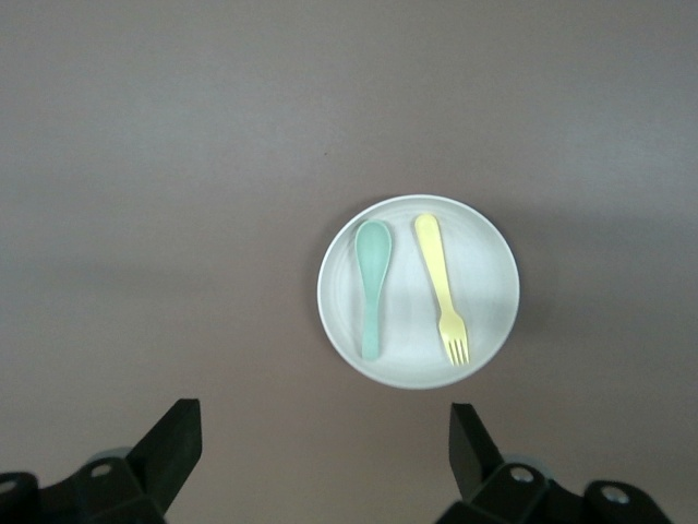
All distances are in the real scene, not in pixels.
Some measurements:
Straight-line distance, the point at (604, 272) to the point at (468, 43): 10.5 inches.
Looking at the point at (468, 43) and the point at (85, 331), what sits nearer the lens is the point at (468, 43).
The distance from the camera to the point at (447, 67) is 15.7 inches.
